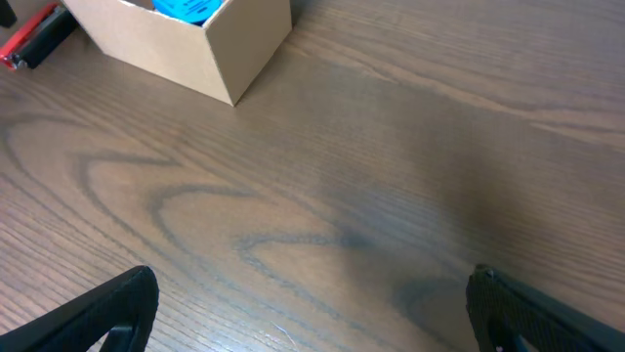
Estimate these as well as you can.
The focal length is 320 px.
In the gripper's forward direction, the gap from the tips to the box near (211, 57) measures 22.2 cm.
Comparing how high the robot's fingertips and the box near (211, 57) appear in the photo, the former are lower.
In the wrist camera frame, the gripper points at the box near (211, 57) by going up.
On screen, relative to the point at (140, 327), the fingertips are higher.
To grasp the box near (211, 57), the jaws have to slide left.
